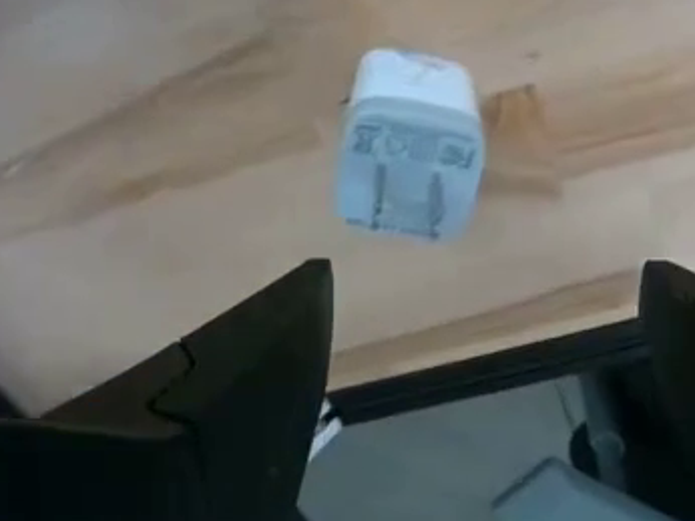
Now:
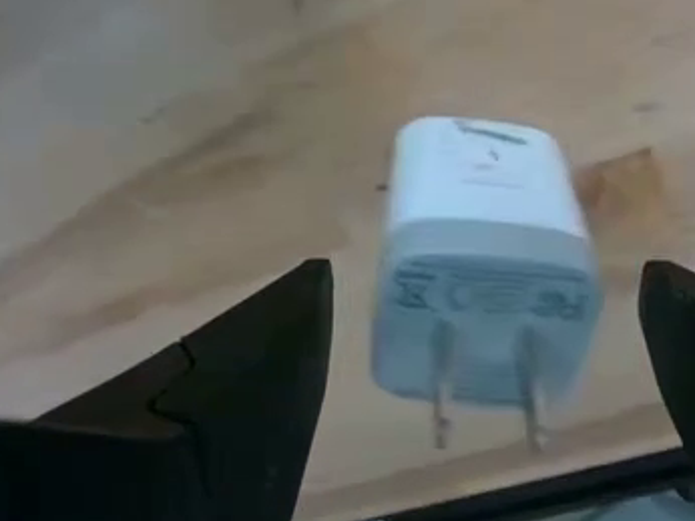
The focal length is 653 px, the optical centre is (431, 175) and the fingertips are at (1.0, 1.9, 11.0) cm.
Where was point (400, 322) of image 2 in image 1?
[353, 164]
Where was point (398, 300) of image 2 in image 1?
[353, 147]
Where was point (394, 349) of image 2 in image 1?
[348, 186]
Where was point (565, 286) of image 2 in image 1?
[462, 144]
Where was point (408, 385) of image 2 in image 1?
[356, 215]
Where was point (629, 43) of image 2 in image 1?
[522, 6]
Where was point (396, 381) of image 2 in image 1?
[348, 212]
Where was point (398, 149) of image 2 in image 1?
[358, 72]
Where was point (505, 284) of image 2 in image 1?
[423, 139]
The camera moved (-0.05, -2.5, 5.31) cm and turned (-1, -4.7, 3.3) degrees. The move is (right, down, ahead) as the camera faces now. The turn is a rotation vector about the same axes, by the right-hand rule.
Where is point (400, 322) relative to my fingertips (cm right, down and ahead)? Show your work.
In image 1: (353, 164)
Lens distortion: small
With the camera's turn undone = (353, 164) rotated by (1, 4.7, -3.3) degrees = (406, 156)
Shift in y = 156 - 322 = -166 px
Pixels from centre = 156 - 175 = -19 px
Depth = (focal length * move down - pixels from centre * move ahead) / shift = (653 * (-2.5) - (-19) * 5.31) / (-166) = (-1632.5 - (-100.89)) / (-166) = -1531.61 / (-166) = 9.2 cm
Right of the camera = (x - centre x) * depth / focal length = (400 - 431) * 9.2 / 653 = -0.4 cm
Down from the camera = (y - centre y) * depth / focal length = (322 - 175) * 9.2 / 653 = 2.1 cm
Offset = (right, down, depth) - fingertips = (-0.4, 2.1, 9.2) - (1.0, 1.9, 11.0) = (-1.4, 0.2, -1.8) cm
Between the fingers? yes
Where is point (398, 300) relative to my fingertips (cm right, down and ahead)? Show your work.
In image 1: (353, 147)
Lens distortion: small
With the camera's turn undone = (353, 147) rotated by (1, 4.7, -3.3) degrees = (405, 139)
Shift in y = 139 - 300 = -161 px
Pixels from centre = 139 - 175 = -36 px
Depth = (focal length * move down - pixels from centre * move ahead) / shift = (653 * (-2.5) - (-36) * 5.31) / (-161) = (-1632.5 - (-191.16)) / (-161) = -1441.34 / (-161) = 9.0 cm
Right of the camera = (x - centre x) * depth / focal length = (398 - 431) * 9.0 / 653 = -0.5 cm
Down from the camera = (y - centre y) * depth / focal length = (300 - 175) * 9.0 / 653 = 1.7 cm
Offset = (right, down, depth) - fingertips = (-0.5, 1.7, 9.0) - (1.0, 1.9, 11.0) = (-1.5, -0.2, -2.0) cm
Between the fingers? yes
